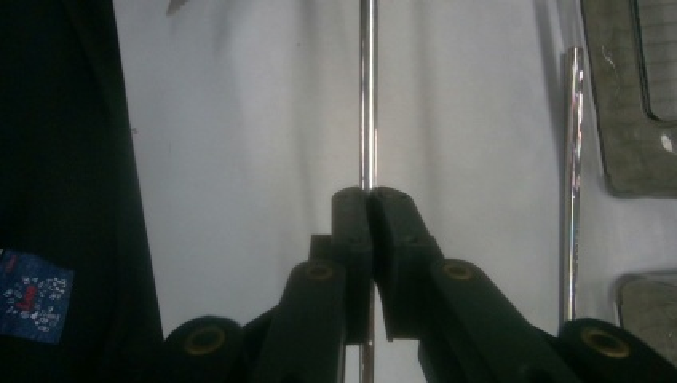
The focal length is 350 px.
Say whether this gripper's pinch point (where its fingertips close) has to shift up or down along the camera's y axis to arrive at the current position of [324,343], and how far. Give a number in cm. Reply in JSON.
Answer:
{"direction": "down", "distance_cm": 1.6}

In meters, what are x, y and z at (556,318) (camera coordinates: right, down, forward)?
(0.118, 0.068, 0.186)

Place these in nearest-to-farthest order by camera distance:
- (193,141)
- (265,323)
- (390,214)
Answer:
(265,323), (390,214), (193,141)

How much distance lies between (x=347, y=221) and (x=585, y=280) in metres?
0.169

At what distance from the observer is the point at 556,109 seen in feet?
0.613

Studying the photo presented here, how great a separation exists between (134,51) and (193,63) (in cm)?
3.1

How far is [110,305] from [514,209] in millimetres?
254

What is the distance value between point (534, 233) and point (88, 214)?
0.850 feet

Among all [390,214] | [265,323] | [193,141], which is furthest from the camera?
[193,141]

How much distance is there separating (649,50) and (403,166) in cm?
11.8

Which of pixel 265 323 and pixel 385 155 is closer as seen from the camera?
pixel 265 323

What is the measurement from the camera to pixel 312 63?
0.594ft

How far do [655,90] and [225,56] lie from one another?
0.660 feet

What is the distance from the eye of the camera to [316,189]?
7.10 inches

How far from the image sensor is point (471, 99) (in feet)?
0.606

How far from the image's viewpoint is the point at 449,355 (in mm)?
60

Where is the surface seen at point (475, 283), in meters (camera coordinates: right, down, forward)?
(0.026, 0.017, 0.066)

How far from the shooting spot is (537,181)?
0.186m

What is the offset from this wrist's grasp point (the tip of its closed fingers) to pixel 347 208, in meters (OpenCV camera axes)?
(-0.006, -0.002, -0.018)

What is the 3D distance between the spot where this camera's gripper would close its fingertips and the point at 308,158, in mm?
76

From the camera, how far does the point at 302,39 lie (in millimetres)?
181

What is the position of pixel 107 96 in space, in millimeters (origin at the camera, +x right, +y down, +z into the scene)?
(-141, -58, 210)

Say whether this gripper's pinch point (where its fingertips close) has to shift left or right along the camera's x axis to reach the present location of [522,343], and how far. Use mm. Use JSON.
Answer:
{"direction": "right", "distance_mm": 18}

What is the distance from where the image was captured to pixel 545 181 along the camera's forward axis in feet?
0.610

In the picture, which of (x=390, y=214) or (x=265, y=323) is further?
(x=390, y=214)

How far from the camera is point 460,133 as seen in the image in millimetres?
184
